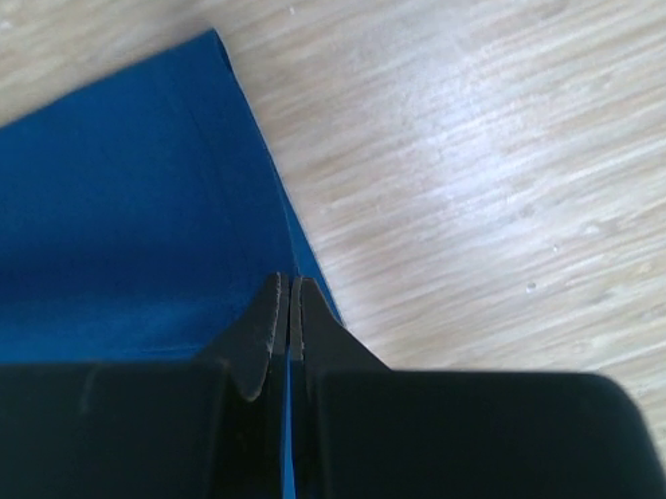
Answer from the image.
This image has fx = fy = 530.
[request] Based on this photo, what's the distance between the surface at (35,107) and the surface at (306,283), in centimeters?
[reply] Around 13.6 centimeters.
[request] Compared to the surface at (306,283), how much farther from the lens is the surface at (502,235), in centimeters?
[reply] It's 9.0 centimeters farther away.
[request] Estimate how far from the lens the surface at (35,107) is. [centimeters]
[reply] Its depth is about 19.0 centimeters.
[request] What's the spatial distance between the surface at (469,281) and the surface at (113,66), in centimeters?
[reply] Estimated: 16.8 centimeters.
